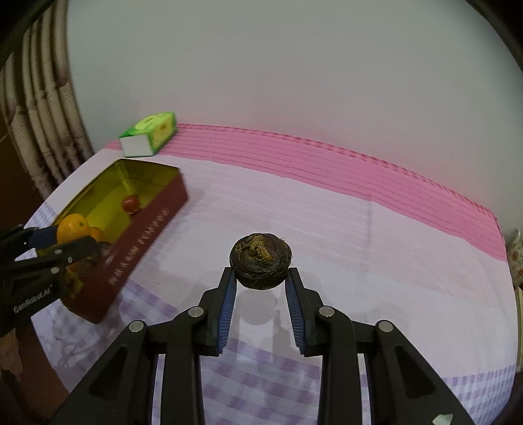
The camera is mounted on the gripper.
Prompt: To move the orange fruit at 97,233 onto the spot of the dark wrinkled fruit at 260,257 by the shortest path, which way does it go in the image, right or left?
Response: Right

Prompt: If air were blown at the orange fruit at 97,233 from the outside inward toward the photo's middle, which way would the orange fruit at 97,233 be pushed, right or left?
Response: Right

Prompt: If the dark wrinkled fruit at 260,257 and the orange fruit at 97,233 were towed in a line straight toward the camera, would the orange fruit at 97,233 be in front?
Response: No

